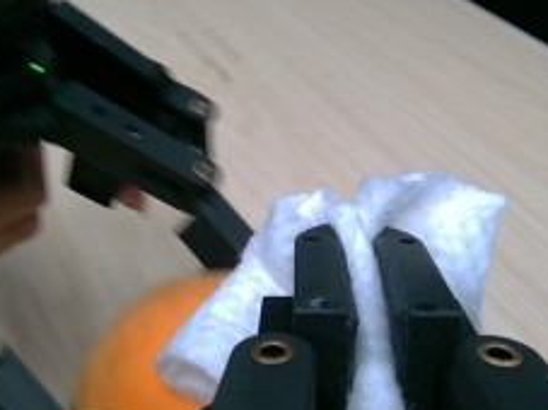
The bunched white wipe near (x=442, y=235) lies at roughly 11.0 cm from the camera.
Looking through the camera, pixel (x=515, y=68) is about 48.7 cm away.
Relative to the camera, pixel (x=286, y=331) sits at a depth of 8.1 cm.
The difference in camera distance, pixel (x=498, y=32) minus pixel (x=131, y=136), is 39.7 cm.
